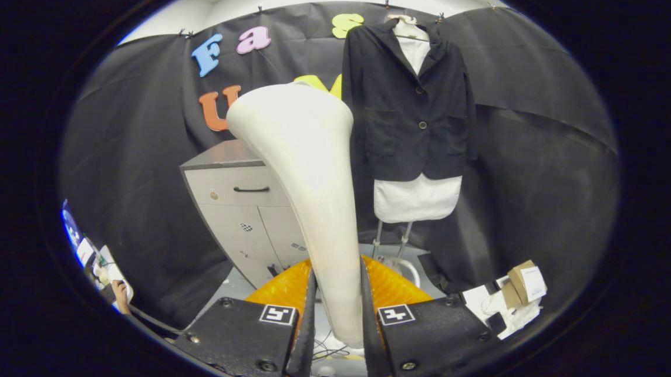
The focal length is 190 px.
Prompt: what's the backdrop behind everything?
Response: black fabric curtains

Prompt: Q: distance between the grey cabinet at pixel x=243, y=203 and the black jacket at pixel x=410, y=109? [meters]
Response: roughly 0.524m

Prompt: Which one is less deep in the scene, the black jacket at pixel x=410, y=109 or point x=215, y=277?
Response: Should be the black jacket at pixel x=410, y=109.

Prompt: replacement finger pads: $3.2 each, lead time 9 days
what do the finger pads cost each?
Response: $3.2

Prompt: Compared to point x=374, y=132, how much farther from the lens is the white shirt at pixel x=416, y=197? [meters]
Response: It's 0.090m deeper.

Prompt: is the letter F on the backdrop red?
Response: no, it's blue

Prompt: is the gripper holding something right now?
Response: yes, a white object

